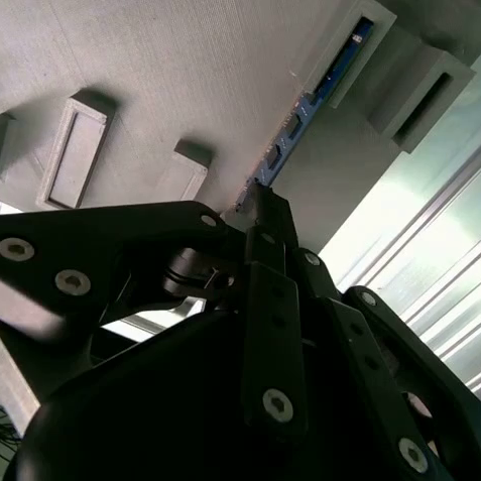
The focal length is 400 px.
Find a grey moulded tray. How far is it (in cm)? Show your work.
Location: (89, 112)
Edges: (53, 145), (96, 159)
Size in pixels = sqrt((96 - 53)^2 + (159 - 145)^2) = 45 px
Real size: about 1.8 cm
Depth = focal length * real size / size in pixels = 400 * 1.8 / 45 = 16.0 cm
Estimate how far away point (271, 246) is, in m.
0.117
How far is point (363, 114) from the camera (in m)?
0.169
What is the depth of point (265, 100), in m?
0.167
